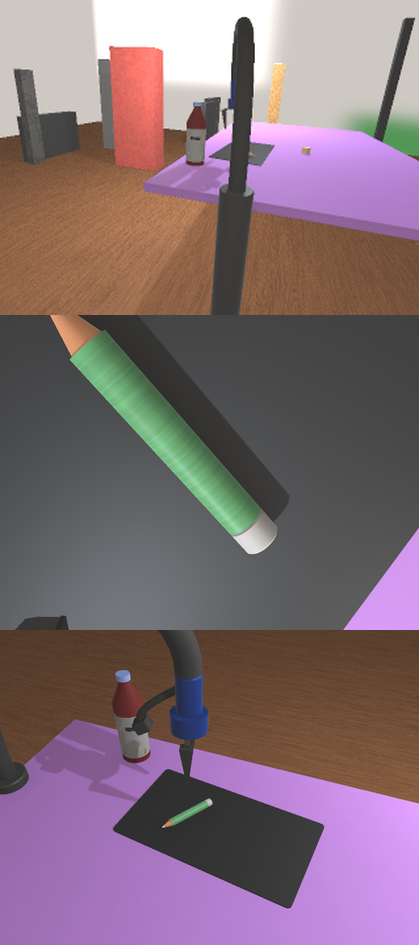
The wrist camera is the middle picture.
For this image, determine the depth of the marker.

7.4 inches.

Left of the end effector or right of it, where's the marker?

Left.

